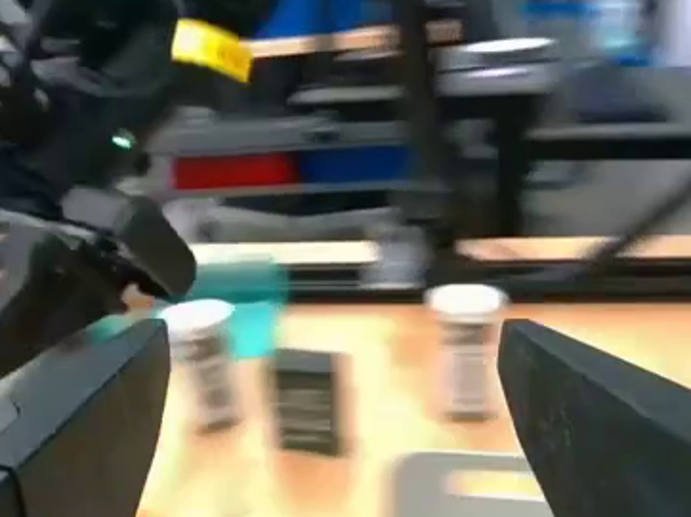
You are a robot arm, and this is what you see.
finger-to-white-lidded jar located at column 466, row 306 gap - 39.5 centimeters
